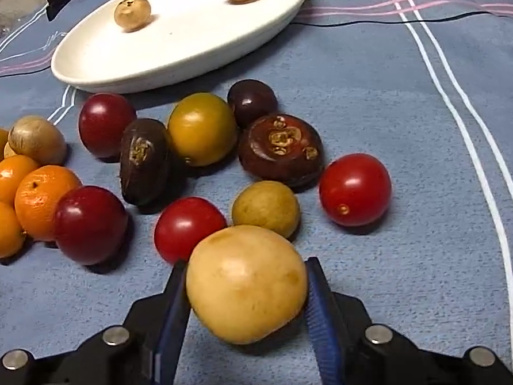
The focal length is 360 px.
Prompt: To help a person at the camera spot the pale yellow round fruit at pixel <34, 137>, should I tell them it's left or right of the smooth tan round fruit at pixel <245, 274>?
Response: Left

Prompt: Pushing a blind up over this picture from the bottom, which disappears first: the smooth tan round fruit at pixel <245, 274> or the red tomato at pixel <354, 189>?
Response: The smooth tan round fruit

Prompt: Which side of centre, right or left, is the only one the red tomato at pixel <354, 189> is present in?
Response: Right

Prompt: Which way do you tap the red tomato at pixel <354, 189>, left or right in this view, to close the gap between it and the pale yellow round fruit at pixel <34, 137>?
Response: Left

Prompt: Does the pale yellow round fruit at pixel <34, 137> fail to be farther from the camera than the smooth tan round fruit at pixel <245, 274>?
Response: No

